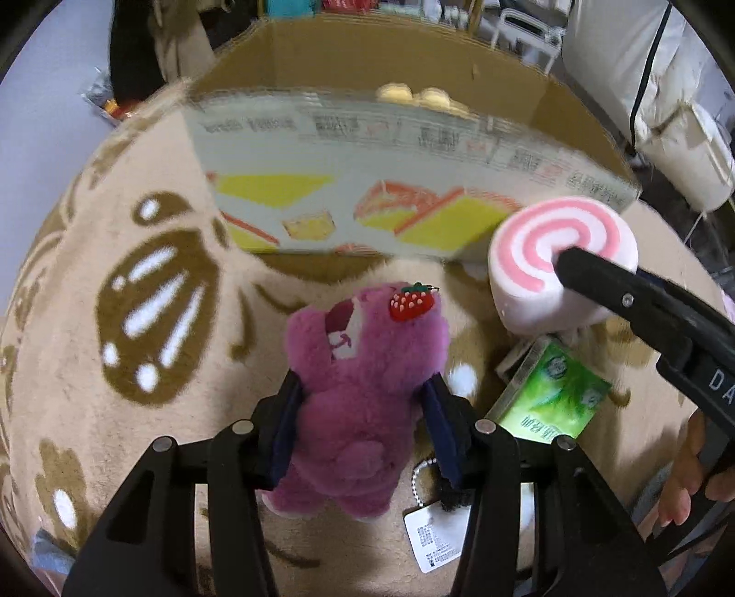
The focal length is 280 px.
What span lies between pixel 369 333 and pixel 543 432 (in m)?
0.117

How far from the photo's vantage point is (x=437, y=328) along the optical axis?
105 millimetres

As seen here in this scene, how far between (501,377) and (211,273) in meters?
0.208

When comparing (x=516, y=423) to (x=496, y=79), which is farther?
(x=496, y=79)

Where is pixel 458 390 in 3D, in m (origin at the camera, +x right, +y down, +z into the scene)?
(0.061, 0.058, 0.167)

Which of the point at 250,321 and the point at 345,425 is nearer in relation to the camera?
the point at 345,425

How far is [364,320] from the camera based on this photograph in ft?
0.342

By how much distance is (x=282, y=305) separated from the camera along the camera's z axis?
0.569 ft

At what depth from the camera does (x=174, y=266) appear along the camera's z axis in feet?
0.553

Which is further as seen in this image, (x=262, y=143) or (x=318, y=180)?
(x=318, y=180)

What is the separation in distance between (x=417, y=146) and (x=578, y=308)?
10.4 cm

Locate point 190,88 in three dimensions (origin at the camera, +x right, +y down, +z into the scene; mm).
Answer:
(-72, -88, 76)

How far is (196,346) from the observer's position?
156 millimetres

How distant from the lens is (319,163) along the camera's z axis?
10.9cm

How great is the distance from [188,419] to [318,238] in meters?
0.140

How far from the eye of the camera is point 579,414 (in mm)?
116

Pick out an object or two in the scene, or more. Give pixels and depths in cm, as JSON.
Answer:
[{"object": "purple plush bear", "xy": [363, 391], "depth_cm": 9.8}, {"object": "open box", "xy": [414, 152], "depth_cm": 10.3}]

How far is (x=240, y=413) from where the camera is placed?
146mm
